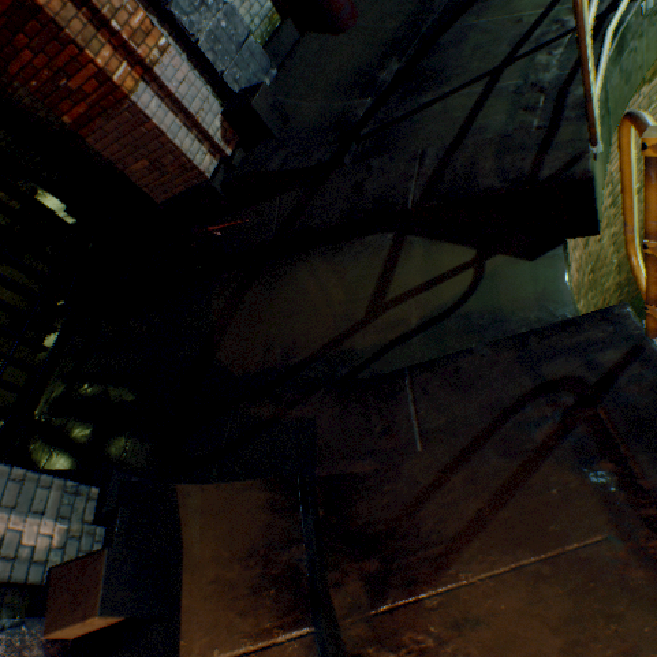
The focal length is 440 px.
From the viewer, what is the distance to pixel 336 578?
2.39m

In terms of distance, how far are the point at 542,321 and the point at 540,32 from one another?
254cm

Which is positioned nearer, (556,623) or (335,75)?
(556,623)

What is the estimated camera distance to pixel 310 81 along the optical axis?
4838 millimetres

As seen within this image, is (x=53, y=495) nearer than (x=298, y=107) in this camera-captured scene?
Yes

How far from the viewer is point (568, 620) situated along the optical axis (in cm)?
187

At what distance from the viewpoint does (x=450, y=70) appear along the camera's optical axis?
13.3 feet

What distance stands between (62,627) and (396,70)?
17.2 ft

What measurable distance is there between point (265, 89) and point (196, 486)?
3804mm

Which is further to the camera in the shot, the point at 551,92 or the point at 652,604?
the point at 551,92

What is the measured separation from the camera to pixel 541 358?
2470 millimetres

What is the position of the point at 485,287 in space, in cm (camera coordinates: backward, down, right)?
(-321, -30, 111)

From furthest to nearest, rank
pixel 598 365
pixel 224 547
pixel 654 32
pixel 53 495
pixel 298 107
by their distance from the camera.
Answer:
pixel 298 107 > pixel 654 32 > pixel 53 495 > pixel 224 547 > pixel 598 365

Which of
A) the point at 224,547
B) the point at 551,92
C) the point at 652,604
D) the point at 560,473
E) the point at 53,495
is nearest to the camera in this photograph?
the point at 652,604

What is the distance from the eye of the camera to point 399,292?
3.38m

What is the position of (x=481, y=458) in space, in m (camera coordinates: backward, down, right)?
(-2.32, 0.66, 0.77)

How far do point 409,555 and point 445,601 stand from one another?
25cm

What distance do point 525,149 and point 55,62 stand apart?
401 centimetres

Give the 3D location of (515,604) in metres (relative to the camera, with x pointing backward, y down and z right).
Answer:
(-1.98, 1.18, 0.79)

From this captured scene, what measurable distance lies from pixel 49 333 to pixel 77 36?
3.95 metres

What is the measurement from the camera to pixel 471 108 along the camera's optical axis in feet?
11.9

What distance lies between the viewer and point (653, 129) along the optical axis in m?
1.32

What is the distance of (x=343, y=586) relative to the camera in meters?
2.36
